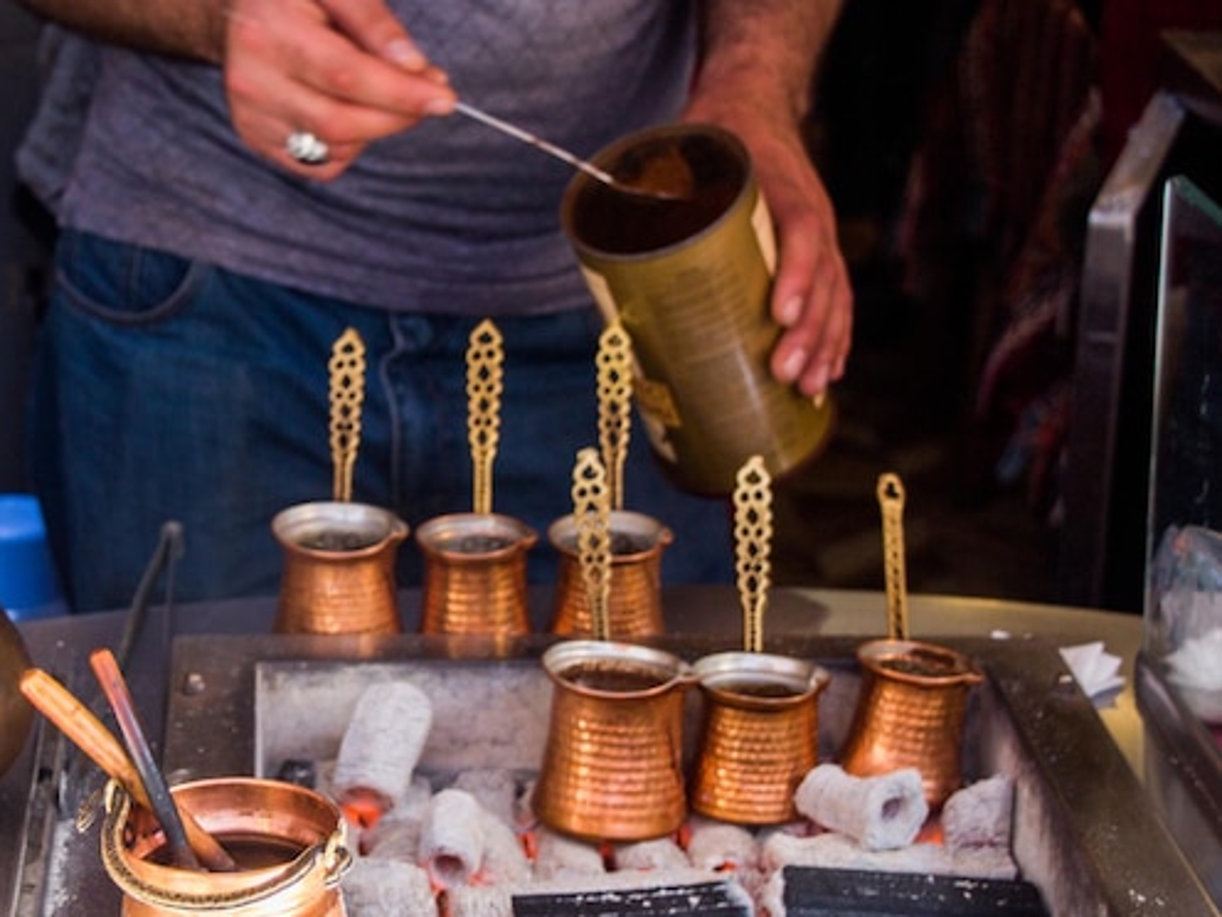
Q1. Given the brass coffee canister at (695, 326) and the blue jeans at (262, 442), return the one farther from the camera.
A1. The blue jeans.

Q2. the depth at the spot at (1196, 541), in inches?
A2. 65.0 inches.

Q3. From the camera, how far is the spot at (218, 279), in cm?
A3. 200.6 centimetres.

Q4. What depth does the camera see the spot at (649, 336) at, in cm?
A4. 164.9 centimetres.

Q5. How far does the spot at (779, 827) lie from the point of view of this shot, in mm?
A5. 1608 millimetres.

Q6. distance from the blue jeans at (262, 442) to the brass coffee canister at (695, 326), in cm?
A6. 44.9 centimetres.

